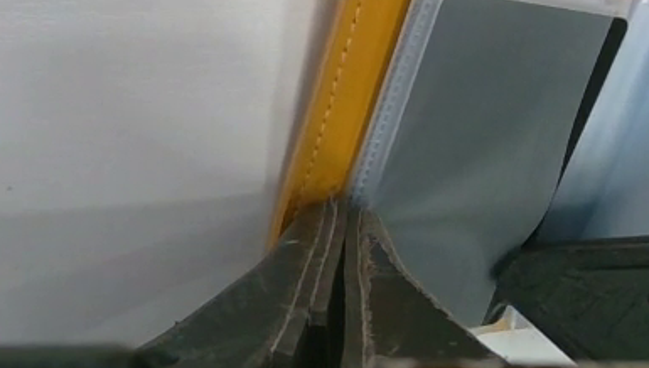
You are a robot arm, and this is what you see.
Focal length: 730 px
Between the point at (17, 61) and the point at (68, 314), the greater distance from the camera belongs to the point at (68, 314).
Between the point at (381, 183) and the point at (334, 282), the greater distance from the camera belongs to the point at (381, 183).
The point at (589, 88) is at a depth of 165 millimeters.
